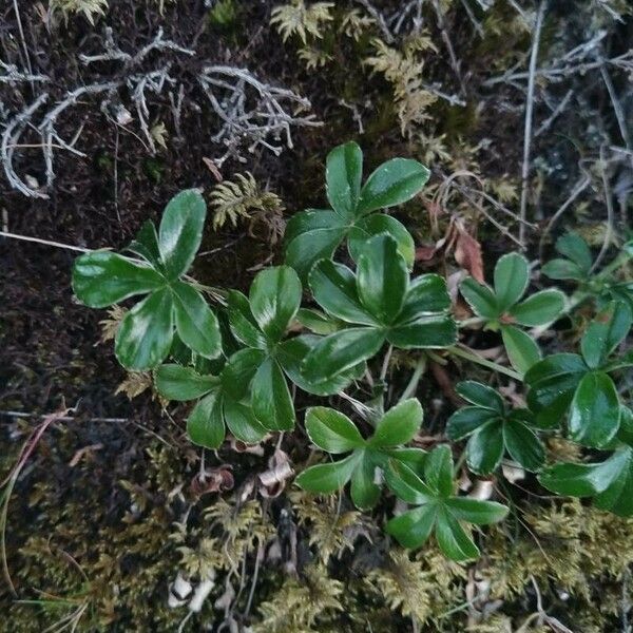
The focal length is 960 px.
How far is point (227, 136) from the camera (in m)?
0.230
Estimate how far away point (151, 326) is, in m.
0.200
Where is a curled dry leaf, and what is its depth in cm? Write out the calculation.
Pixel: (213, 480)
Edge pixels: (190, 488), (232, 474)
Size in pixels = √((232 − 190)² + (488 − 474)²) = 44 px
Actual size ≈ 1.1 cm
Distance from the camera = focal length × actual size / size in pixels = 960 × 1.1 / 44 = 24.0 cm
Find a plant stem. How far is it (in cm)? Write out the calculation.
Pixel: (482, 361)
Edge pixels: (449, 347), (522, 379)
Size in pixels = √((522 − 449)² + (379 − 347)²) = 80 px
Actual size ≈ 1.9 cm
Distance from the camera = focal length × actual size / size in pixels = 960 × 1.9 / 80 = 22.8 cm
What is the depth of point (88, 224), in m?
0.236
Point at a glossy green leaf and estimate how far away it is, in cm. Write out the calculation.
Pixel: (111, 279)
Edge pixels: (73, 277), (164, 280)
Size in pixels = √((164 − 73)² + (280 − 277)²) = 91 px
Actual size ≈ 1.9 cm
Distance from the camera = focal length × actual size / size in pixels = 960 × 1.9 / 91 = 20.0 cm
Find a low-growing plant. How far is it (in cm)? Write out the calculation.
Pixel: (360, 345)
Edge pixels: (77, 265), (630, 434)
Size in pixels = √((630 − 77)² + (434 − 265)²) = 578 px
Actual size ≈ 12.7 cm
Distance from the camera = focal length × actual size / size in pixels = 960 × 12.7 / 578 = 21.1 cm
